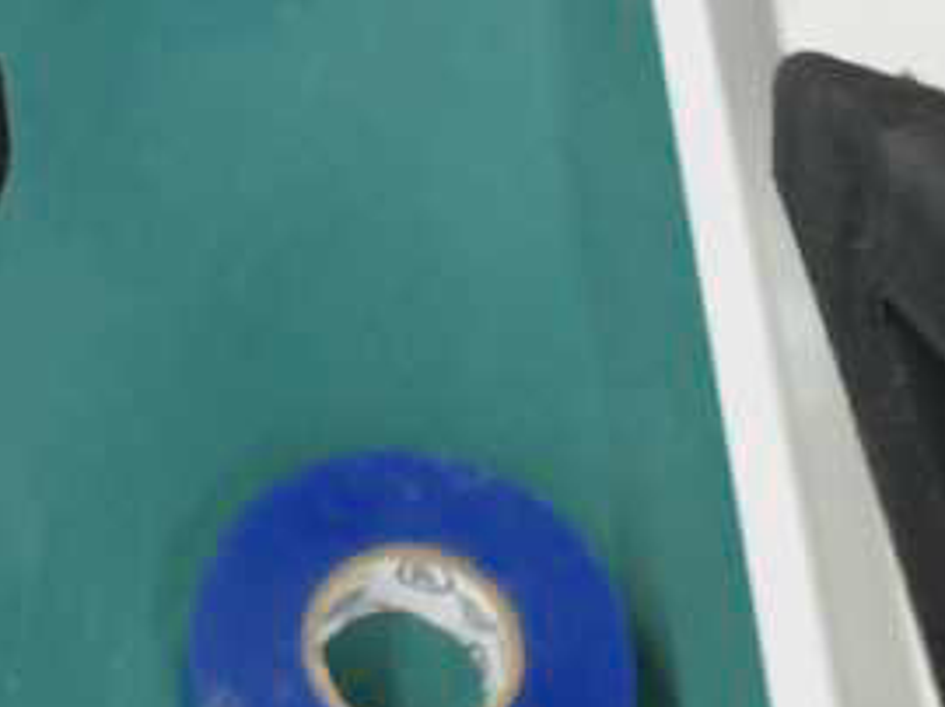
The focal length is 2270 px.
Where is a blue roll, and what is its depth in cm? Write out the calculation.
Position in the image: (390, 530)
Endpoints: (197, 610), (624, 610)
Span in the image = 624 − 197 = 427 px
True span ≈ 7.0 cm
Depth = focal length × true span / span in the image = 2270 × 7.0 / 427 = 37.2 cm
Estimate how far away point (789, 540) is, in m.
0.361
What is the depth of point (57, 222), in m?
0.428
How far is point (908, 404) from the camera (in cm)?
13.1
